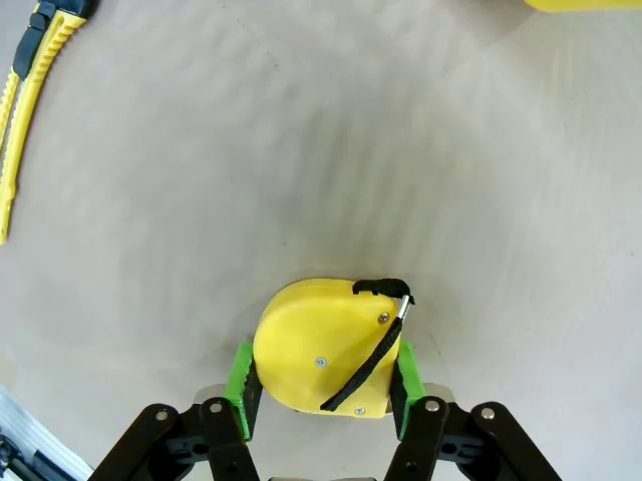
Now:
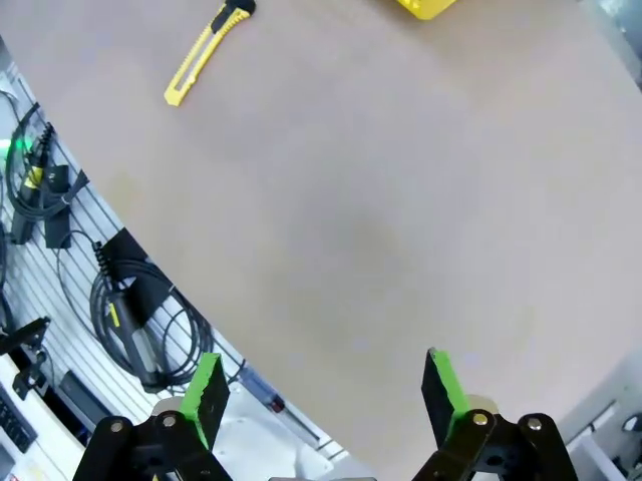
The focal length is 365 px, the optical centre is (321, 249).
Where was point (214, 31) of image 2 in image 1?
[21, 78]
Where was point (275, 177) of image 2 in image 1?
[200, 384]
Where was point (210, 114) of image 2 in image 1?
[55, 259]
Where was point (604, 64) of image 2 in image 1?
out of view
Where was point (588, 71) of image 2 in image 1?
out of view
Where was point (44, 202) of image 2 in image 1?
out of view
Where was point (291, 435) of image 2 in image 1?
out of view
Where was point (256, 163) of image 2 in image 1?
[159, 359]
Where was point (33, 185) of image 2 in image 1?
out of view
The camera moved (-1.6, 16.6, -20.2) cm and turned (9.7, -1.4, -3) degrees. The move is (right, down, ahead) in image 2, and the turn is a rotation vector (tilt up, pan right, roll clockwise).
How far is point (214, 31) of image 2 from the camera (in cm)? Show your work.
In image 1: (21, 78)
Lens distortion: too large to triangulate
Depth ≈ 32.7 cm
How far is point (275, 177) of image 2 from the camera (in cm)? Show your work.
In image 1: (200, 384)
Lens distortion: too large to triangulate
Depth ≈ 36.1 cm
